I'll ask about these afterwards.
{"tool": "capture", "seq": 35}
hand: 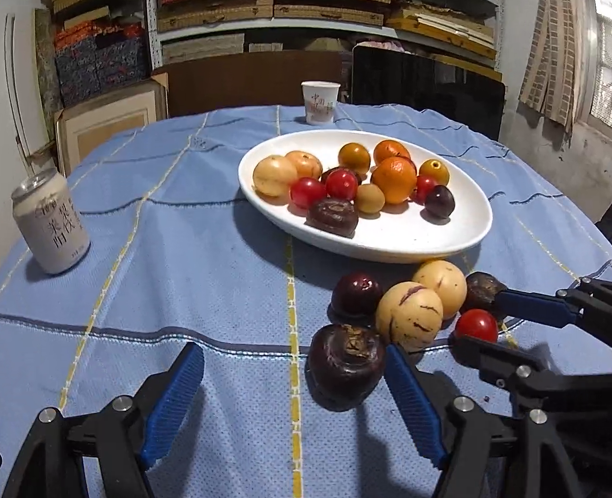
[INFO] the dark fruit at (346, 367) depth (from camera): 130 millimetres
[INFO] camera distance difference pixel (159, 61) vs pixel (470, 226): 768 millimetres
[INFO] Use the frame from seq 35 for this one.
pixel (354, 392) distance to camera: 125 millimetres
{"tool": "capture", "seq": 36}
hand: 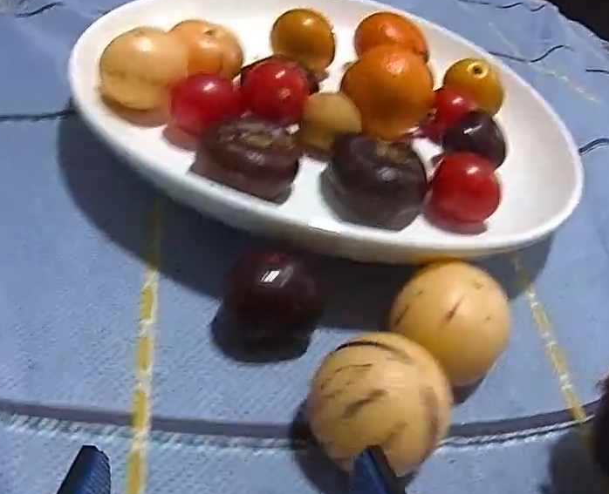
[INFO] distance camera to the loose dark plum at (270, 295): 154 millimetres
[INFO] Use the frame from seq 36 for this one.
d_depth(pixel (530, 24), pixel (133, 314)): 365 millimetres
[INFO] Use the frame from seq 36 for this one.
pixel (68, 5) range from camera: 362 millimetres
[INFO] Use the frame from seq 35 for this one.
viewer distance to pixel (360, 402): 134 millimetres
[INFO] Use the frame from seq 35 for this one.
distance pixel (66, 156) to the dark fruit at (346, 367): 1594 millimetres
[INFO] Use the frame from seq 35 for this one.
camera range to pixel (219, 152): 388 millimetres
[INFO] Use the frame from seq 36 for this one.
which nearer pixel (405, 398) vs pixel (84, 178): pixel (405, 398)
